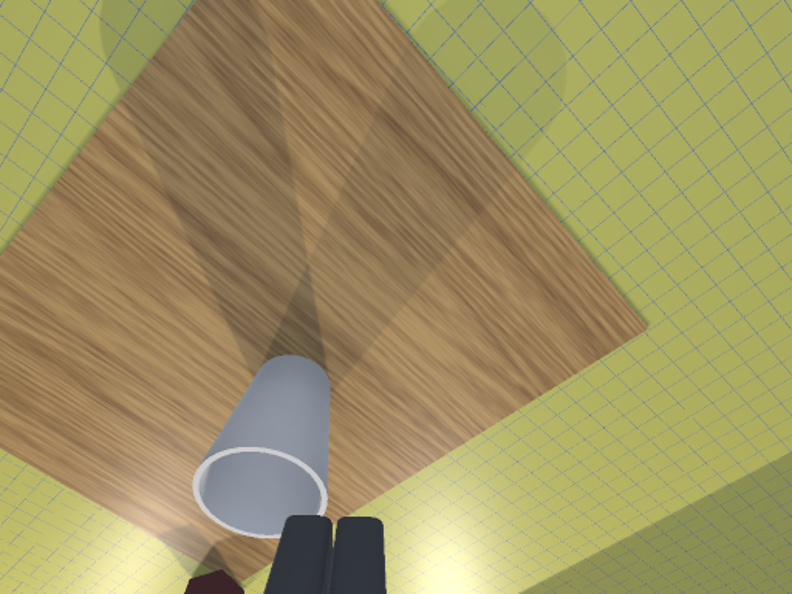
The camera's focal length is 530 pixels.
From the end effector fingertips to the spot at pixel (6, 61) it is 10.6 inches.
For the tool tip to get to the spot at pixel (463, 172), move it 1.7 inches right, 0.9 inches up and 7.6 inches forward.
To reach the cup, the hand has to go left.
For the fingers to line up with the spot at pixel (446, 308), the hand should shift 1.5 inches right.
